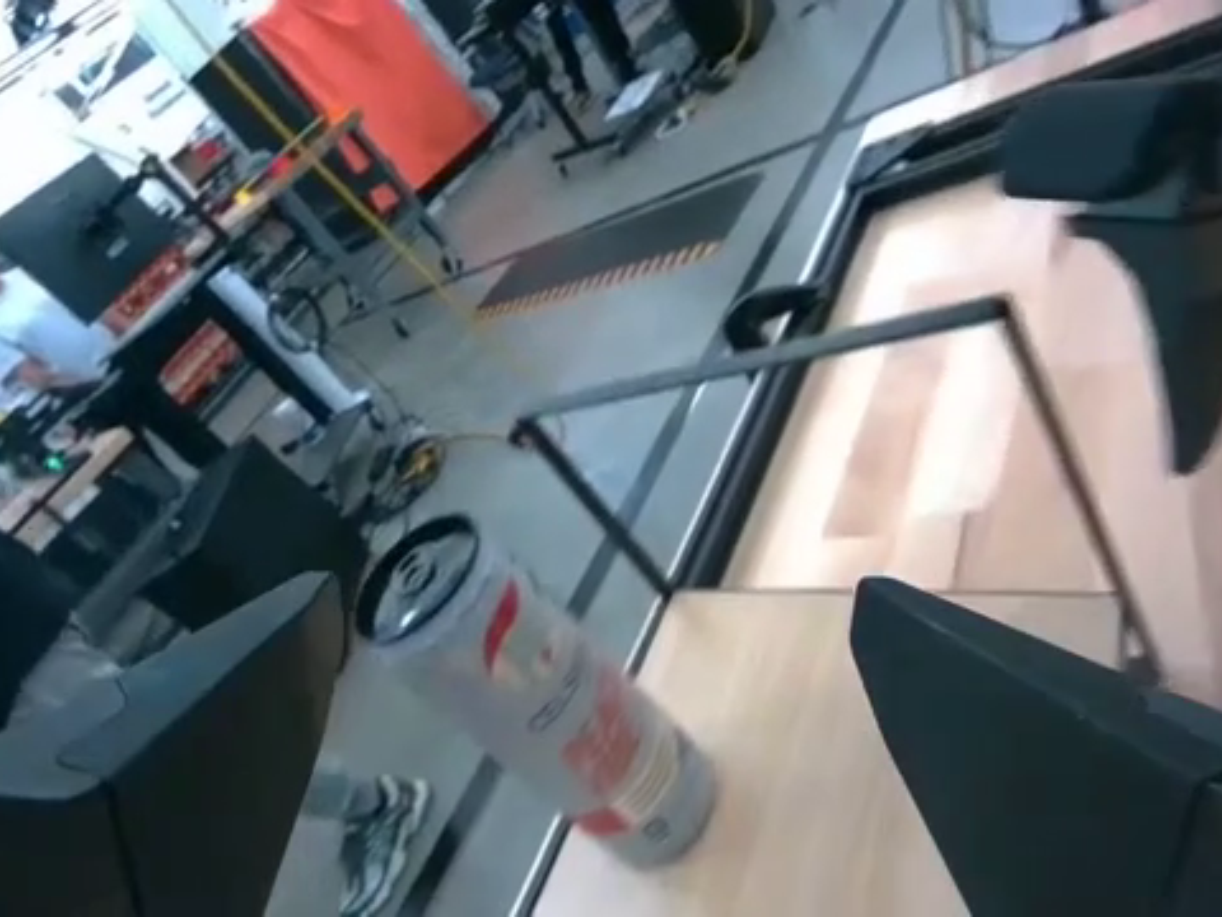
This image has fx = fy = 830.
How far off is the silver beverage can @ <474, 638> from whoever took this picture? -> 256 millimeters.
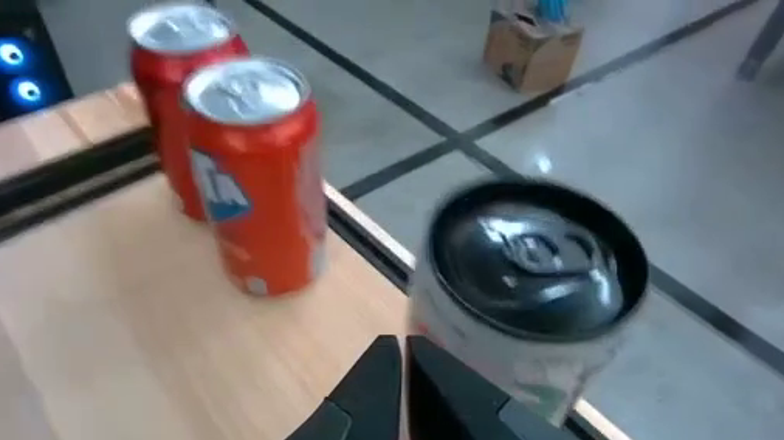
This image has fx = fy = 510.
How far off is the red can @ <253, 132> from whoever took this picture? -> 219 millimeters.
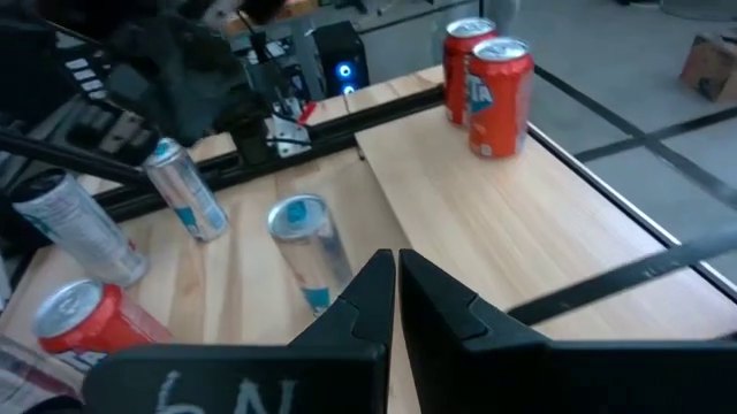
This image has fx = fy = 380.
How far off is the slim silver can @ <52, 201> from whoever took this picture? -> 378 millimeters.
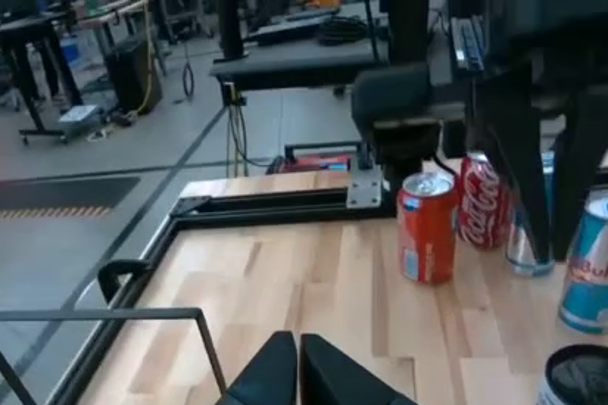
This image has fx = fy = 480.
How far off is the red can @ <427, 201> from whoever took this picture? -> 512 millimeters.
